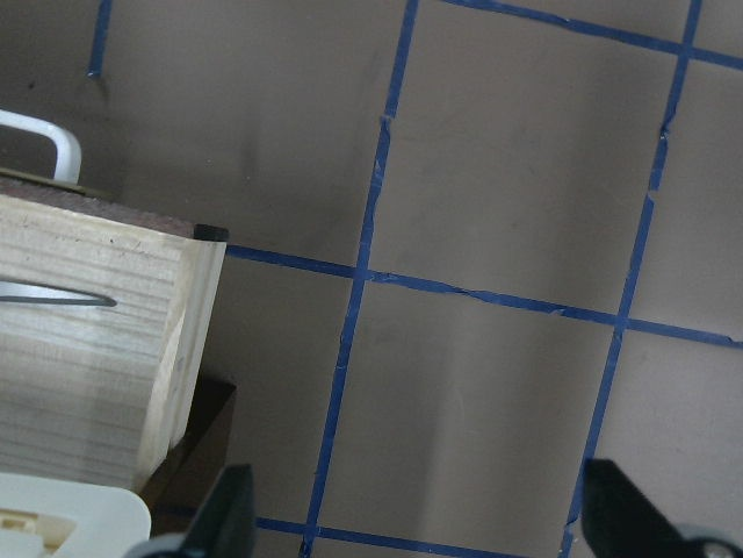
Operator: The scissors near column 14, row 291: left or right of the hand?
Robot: left
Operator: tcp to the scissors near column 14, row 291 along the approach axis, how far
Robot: 17.8 centimetres
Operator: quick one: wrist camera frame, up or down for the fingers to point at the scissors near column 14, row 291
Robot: up
